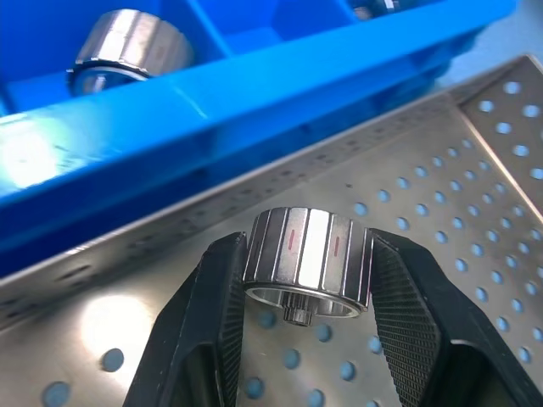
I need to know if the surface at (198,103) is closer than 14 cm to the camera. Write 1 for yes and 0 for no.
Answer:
1
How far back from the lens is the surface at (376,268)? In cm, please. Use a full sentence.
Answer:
Relative to the camera, the surface at (376,268) sits at a depth of 9.1 cm.
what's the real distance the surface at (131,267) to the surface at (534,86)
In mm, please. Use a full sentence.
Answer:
The straight-line distance between the surface at (131,267) and the surface at (534,86) is 210 mm.
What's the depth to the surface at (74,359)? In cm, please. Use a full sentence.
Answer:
Relative to the camera, the surface at (74,359) sits at a depth of 10.1 cm.
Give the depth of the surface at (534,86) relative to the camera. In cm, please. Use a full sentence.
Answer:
The depth of the surface at (534,86) is 17.1 cm.
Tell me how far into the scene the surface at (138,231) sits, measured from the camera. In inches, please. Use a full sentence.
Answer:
Seen from the camera, the surface at (138,231) lies at a depth of 3.5 in.
